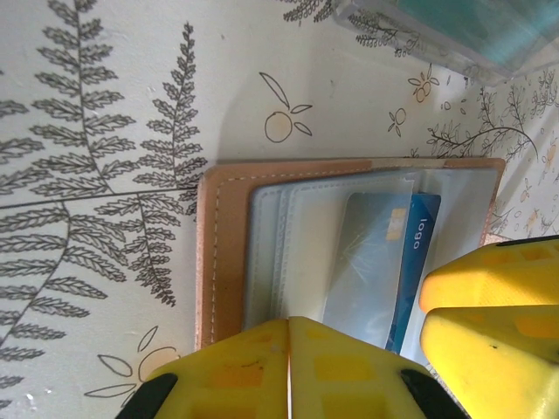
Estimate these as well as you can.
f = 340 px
Prompt: How far forward until the jaws are level with the blue credit card located at 424,207 (mm)?
Response: 43 mm

Prompt: In this wrist-cam shot, is the blue credit card located at 424,207 on the left or the right side of the fingers?
Response: Right

